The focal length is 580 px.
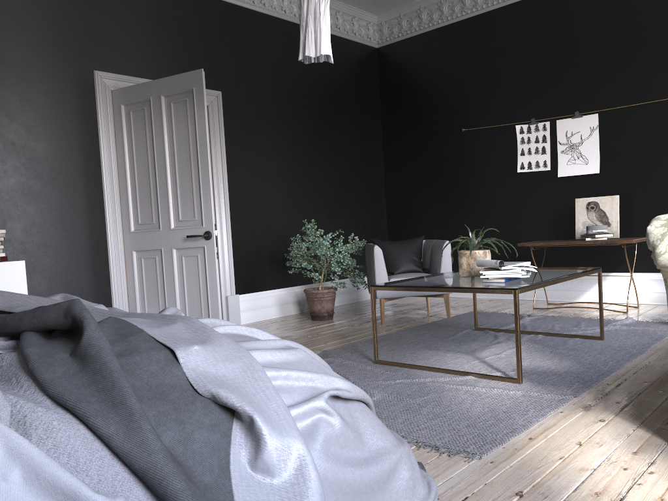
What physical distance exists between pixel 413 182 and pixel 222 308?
10.8ft

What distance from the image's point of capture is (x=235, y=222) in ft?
20.8

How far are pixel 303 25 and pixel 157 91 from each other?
250 cm

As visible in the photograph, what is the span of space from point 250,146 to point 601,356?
4.25 meters

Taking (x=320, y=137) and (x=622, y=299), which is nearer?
(x=622, y=299)

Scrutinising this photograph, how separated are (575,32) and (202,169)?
4.41m

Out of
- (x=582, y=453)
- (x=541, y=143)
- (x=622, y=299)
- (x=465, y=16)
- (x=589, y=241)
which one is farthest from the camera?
(x=465, y=16)

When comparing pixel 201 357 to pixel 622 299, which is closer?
pixel 201 357

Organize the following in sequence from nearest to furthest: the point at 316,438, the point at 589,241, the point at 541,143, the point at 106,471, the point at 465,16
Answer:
the point at 106,471 → the point at 316,438 → the point at 589,241 → the point at 541,143 → the point at 465,16

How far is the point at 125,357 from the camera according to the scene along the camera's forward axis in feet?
4.67

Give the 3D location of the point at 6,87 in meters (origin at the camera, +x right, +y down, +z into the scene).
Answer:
(-2.64, -1.41, 4.68)

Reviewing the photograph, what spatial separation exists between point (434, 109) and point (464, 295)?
2488 millimetres

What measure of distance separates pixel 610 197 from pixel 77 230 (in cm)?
521

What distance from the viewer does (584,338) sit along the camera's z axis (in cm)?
450

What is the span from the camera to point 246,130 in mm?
6477

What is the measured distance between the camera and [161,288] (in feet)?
17.2

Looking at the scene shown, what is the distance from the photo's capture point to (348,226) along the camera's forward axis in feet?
25.4

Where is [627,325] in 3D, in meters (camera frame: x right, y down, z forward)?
(2.51, 0.54, 4.96)

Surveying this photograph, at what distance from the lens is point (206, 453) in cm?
129

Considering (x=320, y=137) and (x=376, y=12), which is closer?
(x=320, y=137)

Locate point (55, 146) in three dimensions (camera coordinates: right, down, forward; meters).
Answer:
(-2.38, -0.99, 4.95)

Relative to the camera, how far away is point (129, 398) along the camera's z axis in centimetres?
126

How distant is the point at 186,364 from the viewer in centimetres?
145
